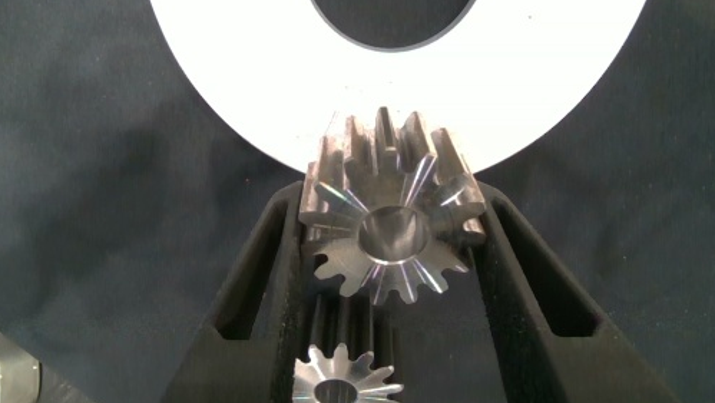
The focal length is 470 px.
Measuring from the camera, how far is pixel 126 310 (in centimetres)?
19.0

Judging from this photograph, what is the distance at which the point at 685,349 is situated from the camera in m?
0.192

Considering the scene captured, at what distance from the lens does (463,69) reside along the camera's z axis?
139mm

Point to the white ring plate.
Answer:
(235, 73)

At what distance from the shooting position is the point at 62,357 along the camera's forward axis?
0.203m

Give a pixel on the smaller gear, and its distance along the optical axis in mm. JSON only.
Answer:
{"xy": [344, 386], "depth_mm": 166}

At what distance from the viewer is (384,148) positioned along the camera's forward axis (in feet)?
0.341

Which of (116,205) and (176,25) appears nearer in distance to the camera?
(176,25)

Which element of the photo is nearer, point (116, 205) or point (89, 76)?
point (89, 76)

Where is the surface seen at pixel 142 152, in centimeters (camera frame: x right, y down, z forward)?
(-7.4, -1.7, 15.9)

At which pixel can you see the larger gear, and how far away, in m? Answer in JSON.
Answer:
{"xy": [390, 223], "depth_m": 0.103}

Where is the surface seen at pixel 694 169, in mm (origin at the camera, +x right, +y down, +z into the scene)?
(112, -10, 158)

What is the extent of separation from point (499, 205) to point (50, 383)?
0.321m

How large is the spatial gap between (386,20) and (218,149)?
0.069 metres

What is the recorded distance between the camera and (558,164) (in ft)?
0.516

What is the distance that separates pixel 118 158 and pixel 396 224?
110 mm

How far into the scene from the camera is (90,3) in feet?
0.452

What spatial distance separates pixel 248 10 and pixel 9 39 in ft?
0.258

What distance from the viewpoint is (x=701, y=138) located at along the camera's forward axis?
0.153 meters

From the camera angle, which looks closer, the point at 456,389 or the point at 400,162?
the point at 400,162
